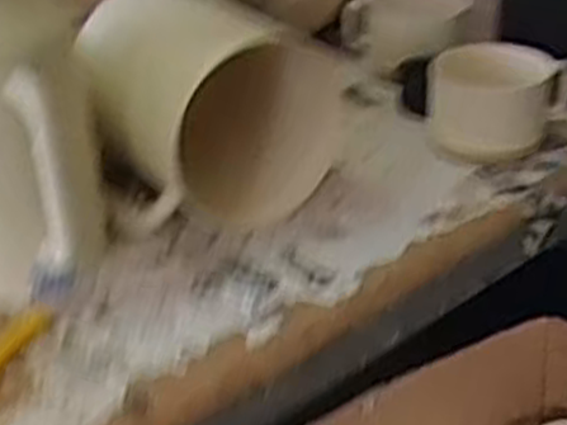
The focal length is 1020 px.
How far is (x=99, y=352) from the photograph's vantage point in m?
0.59

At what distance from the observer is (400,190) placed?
2.498 feet

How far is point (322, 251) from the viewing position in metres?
0.68

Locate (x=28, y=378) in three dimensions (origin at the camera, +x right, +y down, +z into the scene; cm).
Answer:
(-14.5, 9.5, 57.1)

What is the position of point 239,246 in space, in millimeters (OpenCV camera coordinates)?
(-30, 24, 690)

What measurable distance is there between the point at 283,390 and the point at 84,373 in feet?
0.39

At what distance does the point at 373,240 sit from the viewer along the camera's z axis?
2.270ft

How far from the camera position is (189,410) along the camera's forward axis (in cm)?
55.3

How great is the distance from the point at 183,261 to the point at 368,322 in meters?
0.13

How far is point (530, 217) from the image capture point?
28.97 inches

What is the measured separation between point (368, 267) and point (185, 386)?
0.16m

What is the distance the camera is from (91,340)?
1.978 ft

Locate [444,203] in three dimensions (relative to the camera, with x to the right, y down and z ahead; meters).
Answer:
(0.116, -0.006, 0.735)

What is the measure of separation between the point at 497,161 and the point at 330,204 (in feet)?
0.46

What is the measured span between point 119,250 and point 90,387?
0.16 m

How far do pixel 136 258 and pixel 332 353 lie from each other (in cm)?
15.6

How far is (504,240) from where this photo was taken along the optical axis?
2.350 feet

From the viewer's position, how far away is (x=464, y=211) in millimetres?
721
